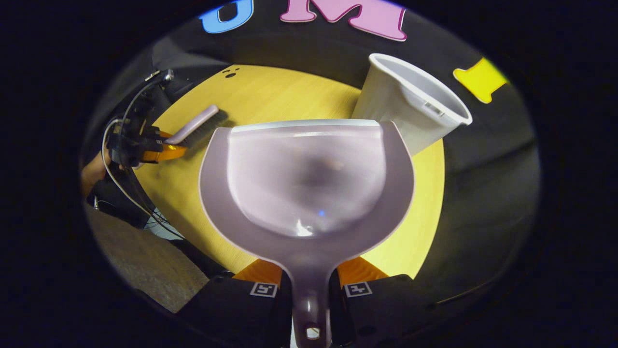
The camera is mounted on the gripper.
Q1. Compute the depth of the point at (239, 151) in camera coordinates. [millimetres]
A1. About 168 mm.

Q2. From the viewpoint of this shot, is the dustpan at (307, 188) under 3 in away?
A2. no

